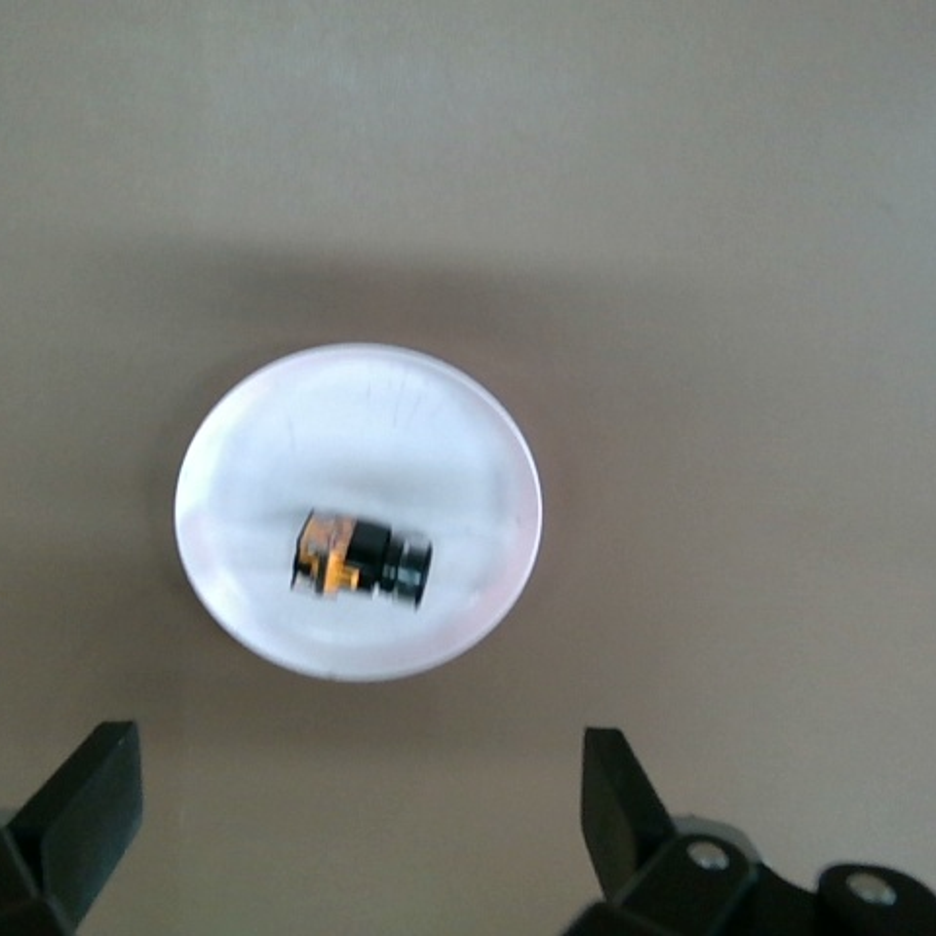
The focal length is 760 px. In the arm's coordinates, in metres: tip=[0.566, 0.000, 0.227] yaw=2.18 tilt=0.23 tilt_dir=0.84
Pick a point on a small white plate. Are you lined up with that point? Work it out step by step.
Small white plate: pixel (381, 433)
Going straight down, the gripper lands at: (366, 437)
Gap right in the image ~ 0.007 m
Gap up in the image ~ 0.001 m
Image right, in the arm's axes = (cos(yaw), sin(yaw)) = (cos(2.18), sin(2.18)) = (-0.572, 0.820)
Image up, in the arm's axes = (-sin(yaw), cos(yaw)) = (-0.820, -0.572)
Move = gap right * image right + gap up * image up = 0.007 * (-0.572, 0.820) + 0.001 * (-0.820, -0.572) = (-0.005, 0.005) m
Goal = tip + move = (0.566, 0.000) + (-0.005, 0.005) = (0.561, 0.005) m
Length of the move = sqrt((-0.005)**2 + 0.005**2) = 0.007 m
Lined up (within 0.02 m)? 0.007 < 0.02, so yes
